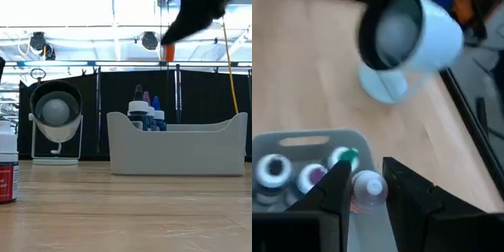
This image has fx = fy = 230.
Pixel (498,51) is at a depth of 3023 mm.
Relative to the camera, the small bottle located at (366,190) sits at a depth of 91 mm.
Measured from the camera, the farther of pixel (435,115) and pixel (319,101) is pixel (435,115).
